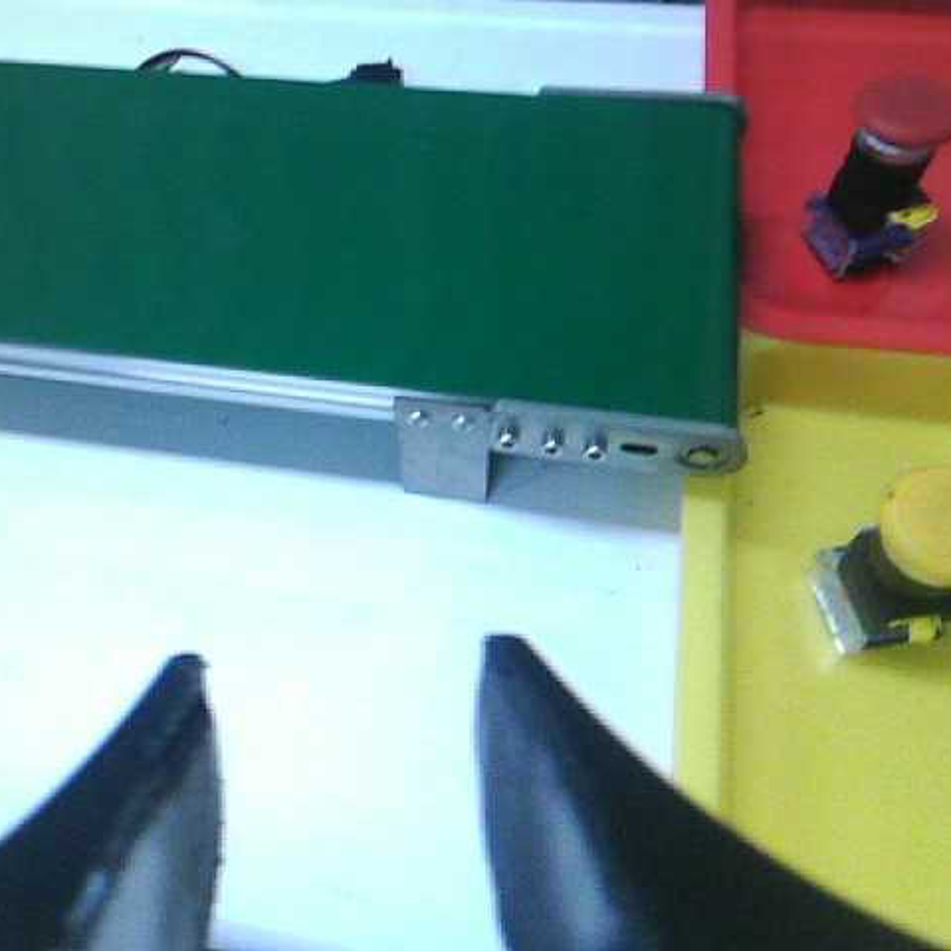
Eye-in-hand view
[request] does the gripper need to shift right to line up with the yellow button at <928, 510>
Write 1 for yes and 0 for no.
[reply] 1
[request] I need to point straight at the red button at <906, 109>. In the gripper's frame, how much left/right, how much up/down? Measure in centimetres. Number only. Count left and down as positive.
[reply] [-20.3, -6.2]
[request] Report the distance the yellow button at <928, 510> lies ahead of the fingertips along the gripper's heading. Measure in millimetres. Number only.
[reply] 163
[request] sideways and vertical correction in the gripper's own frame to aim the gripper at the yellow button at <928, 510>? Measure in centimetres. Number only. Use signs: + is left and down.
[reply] [-16.7, 4.4]
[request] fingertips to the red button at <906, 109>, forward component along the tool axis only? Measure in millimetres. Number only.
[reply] 283
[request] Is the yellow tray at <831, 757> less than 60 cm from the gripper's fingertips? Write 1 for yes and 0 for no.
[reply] 1
